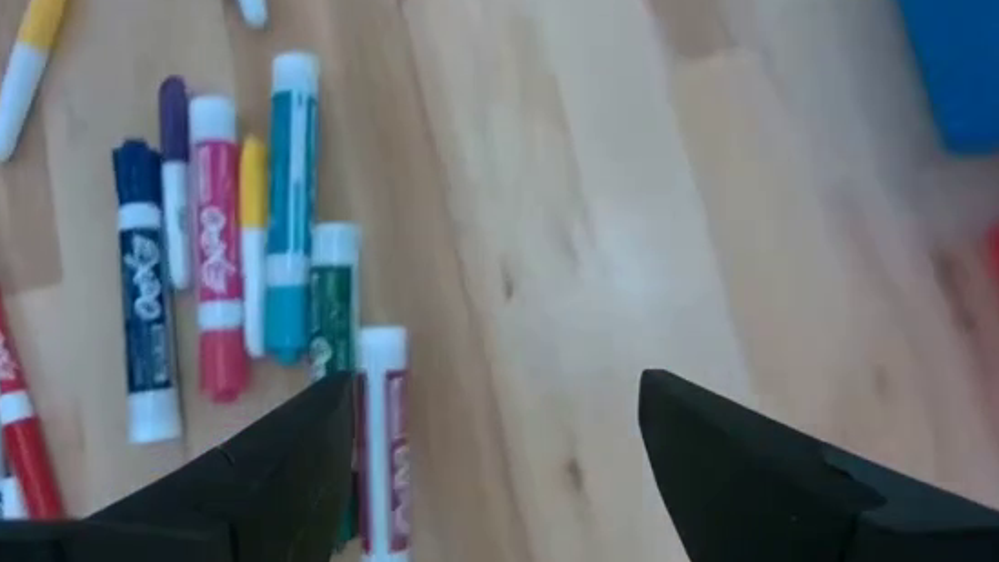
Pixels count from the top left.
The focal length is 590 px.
[request] How much should the hand move in the plane at right angles to the fingers to point right at the red marker at (210, 110) in cm? Use a full sentence.
[reply] For the TCP to aim directly at the red marker at (210, 110), the required in-plane correction is 10.2 cm left and 4.0 cm up.
[request] the 3d offset from hand to the blue marker at (295, 66) in hand frame
In cm, please. Use a full sentence.
[reply] The gripper-frame move from the fingertips to the blue marker at (295, 66) is 6.8 cm left, 5.6 cm up and 15.2 cm forward.
[request] The red marker at (210, 110): how far in front of the fingers, along the direction the hand points in cm? Use a full sentence.
[reply] Ignoring sideways offset, the red marker at (210, 110) is ahead of the fingertips along the gripper's axis by 14.7 cm.
